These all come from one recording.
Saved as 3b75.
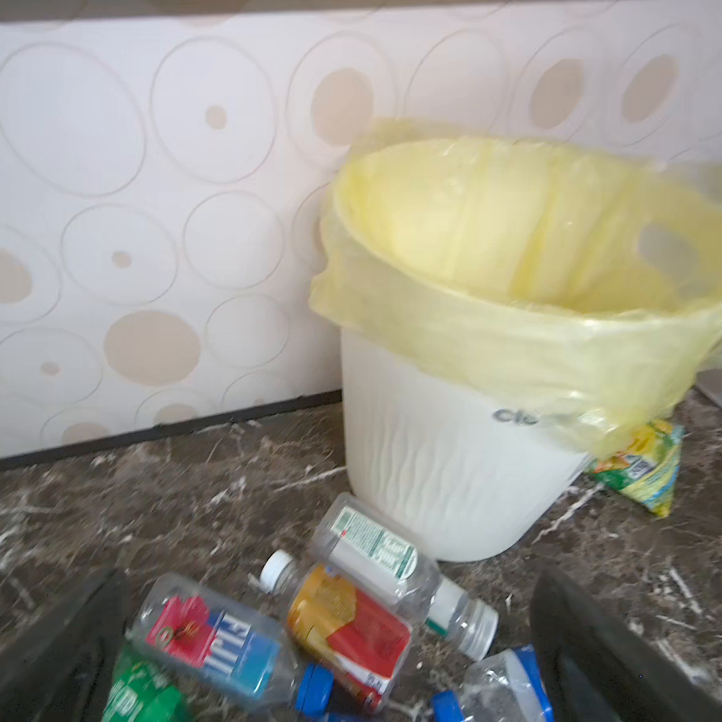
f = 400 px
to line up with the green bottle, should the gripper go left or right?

Left

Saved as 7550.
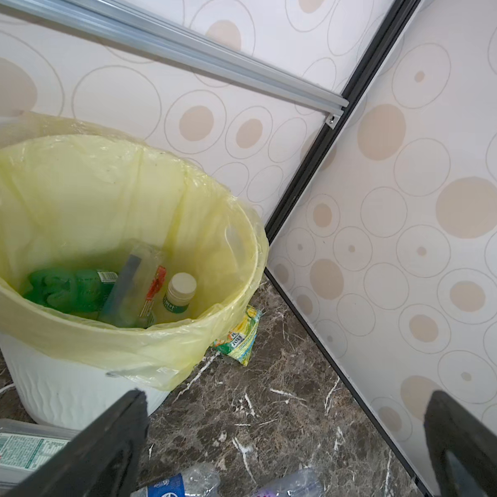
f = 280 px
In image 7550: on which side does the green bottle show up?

Left

